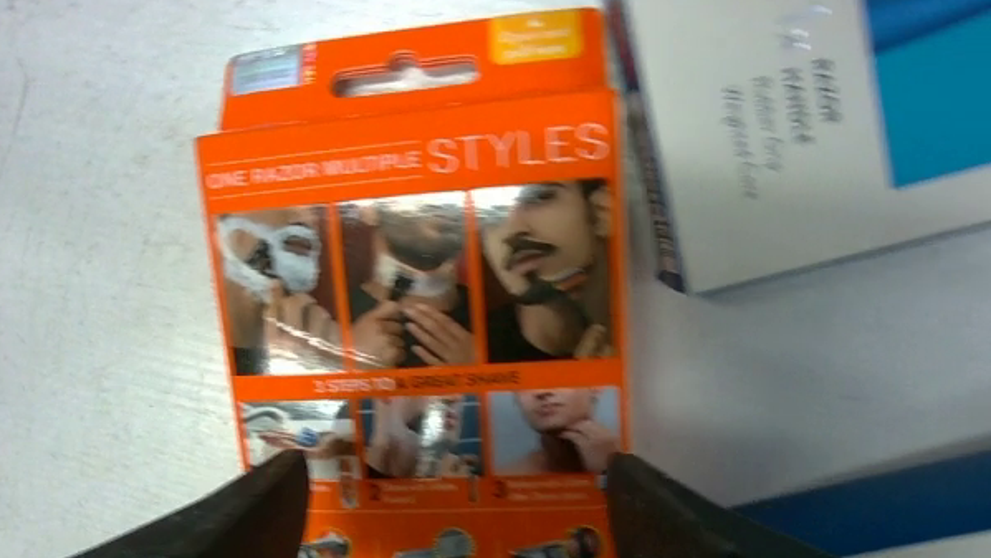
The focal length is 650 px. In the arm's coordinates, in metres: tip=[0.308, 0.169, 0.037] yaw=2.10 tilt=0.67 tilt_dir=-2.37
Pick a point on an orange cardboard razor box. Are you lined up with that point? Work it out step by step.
Orange cardboard razor box: at (412, 186)
Where the gripper would land if lowered vertically: (450, 446)
Gap right in the image ~ -0.009 m
Gap up in the image ~ 0.060 m
Image right, in the arm's axes = (cos(yaw), sin(yaw)) = (cos(2.10), sin(2.10)) = (-0.505, 0.863)
Image up, in the arm's axes = (-sin(yaw), cos(yaw)) = (-0.863, -0.505)
Move = gap right * image right + gap up * image up = -0.009 * (-0.505, 0.863) + 0.060 * (-0.863, -0.505) = (-0.047, -0.038) m
Goal = tip + move = (0.308, 0.169) + (-0.047, -0.038) = (0.261, 0.131) m
Length of the move = sqrt((-0.047)**2 + (-0.038)**2) = 0.060 m
Lined up (within 0.02 m)? 0.060 >= 0.02, so no
